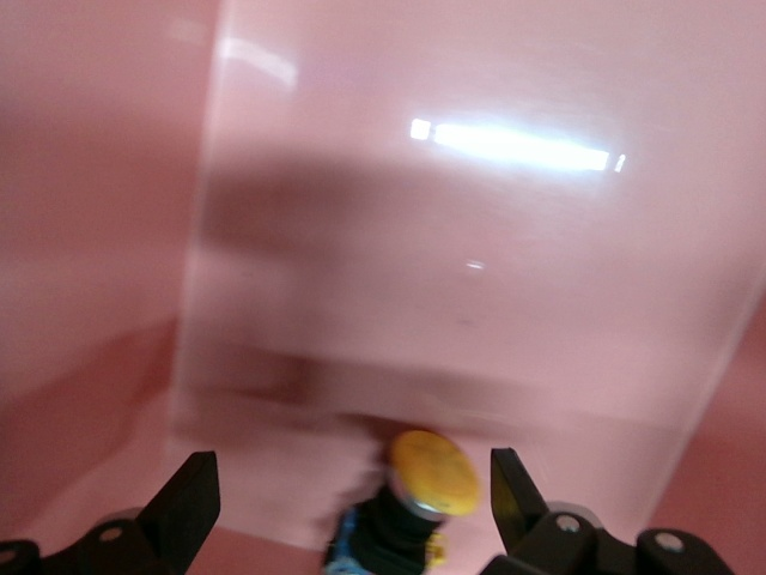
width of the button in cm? 3.9 centimeters
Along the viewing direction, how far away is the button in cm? 18.1 centimeters
